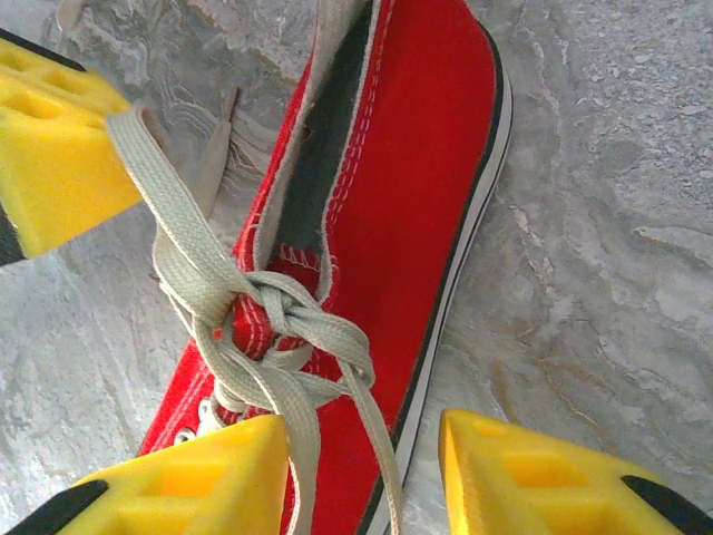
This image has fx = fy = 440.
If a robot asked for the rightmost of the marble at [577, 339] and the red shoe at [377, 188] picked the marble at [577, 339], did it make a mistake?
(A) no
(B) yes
(A)
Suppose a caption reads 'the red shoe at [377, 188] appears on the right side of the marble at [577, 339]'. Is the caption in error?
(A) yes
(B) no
(A)
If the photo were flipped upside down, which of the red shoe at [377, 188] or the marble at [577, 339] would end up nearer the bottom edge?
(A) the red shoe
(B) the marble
(A)
